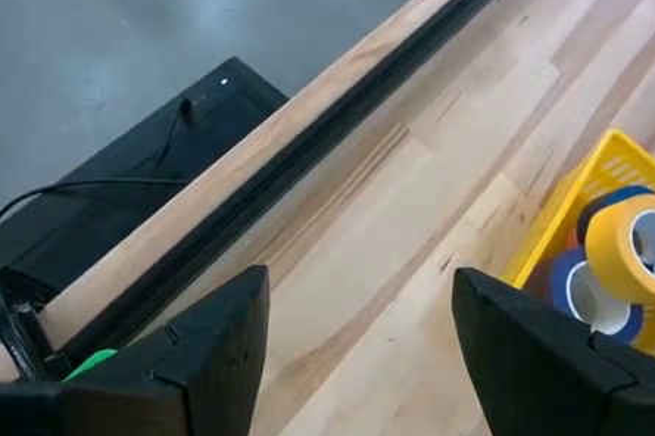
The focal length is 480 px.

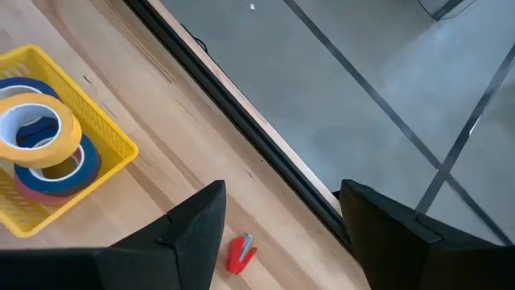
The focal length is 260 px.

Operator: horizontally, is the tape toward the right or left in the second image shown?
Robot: Left
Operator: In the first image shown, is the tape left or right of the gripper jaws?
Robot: Right
